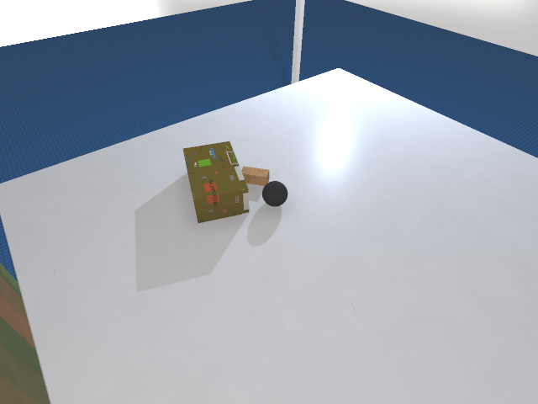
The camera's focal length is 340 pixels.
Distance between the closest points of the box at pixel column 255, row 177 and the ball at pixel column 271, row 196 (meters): 0.031
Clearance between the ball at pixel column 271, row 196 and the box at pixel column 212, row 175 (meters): 0.035
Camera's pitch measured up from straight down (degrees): 46
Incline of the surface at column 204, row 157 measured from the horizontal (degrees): 0
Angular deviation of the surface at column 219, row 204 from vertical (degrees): 0
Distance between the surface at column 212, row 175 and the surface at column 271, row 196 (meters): 0.136
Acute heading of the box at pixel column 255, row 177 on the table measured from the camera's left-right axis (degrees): 12
